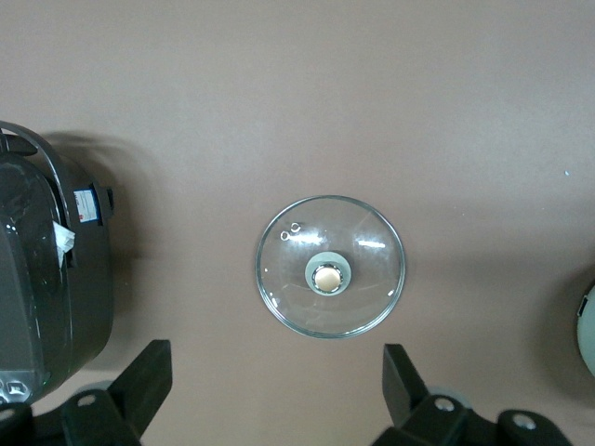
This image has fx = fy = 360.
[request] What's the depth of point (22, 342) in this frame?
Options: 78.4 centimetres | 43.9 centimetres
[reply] 43.9 centimetres
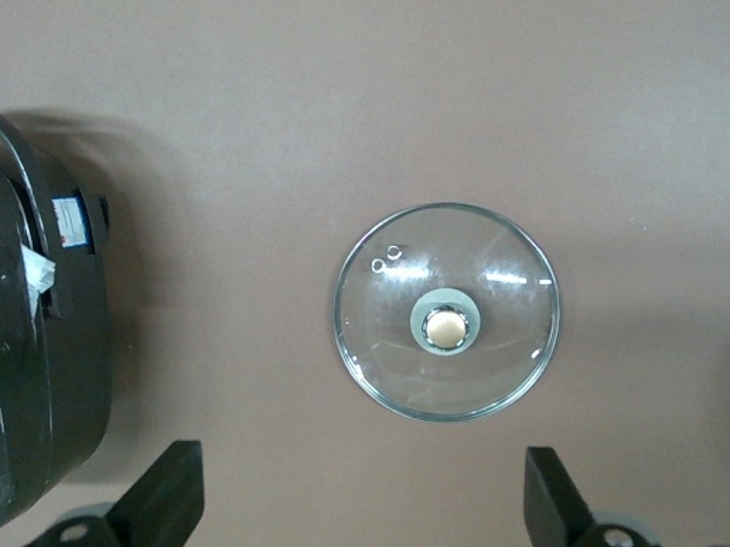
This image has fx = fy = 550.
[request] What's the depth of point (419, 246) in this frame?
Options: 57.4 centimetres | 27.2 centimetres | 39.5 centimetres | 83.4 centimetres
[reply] 57.4 centimetres
